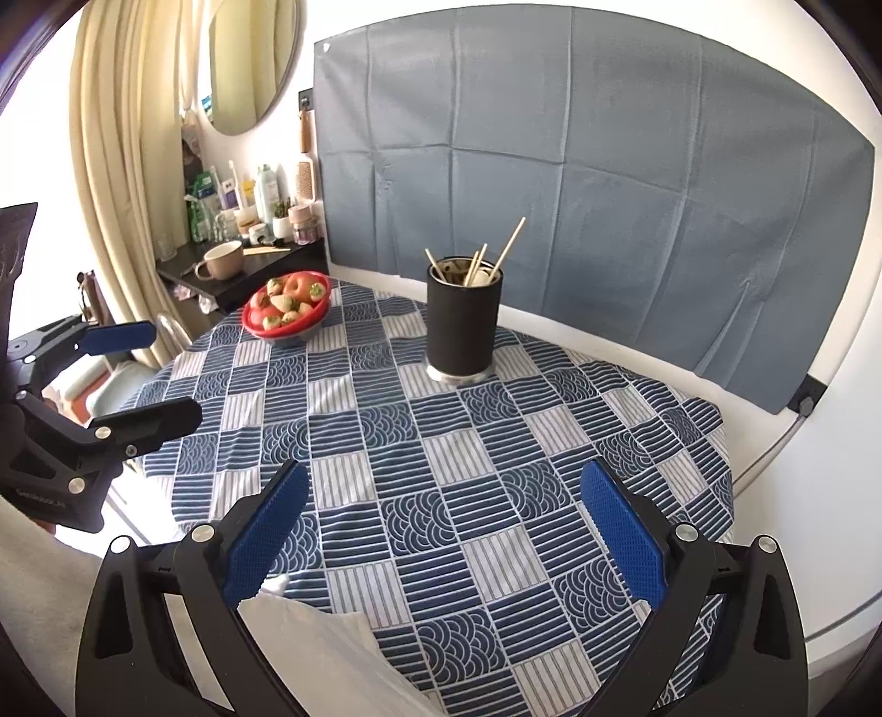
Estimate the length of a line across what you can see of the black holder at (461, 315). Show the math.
Actual span ≈ 10.0 cm
Edges: (426, 322), (495, 327)
Span in pixels = sqrt((495 - 426)^2 + (327 - 322)^2) = 69 px
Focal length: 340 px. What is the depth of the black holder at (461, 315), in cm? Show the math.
Distance = focal length * actual span / span in pixels = 340 * 10.0 / 69 = 49.3 cm
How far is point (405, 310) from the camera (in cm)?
67.6
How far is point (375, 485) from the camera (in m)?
0.381
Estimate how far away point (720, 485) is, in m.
0.354
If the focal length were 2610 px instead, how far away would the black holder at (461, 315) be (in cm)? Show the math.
Distance = focal length * actual span / span in pixels = 2610 * 10.0 / 69 = 378.3 cm
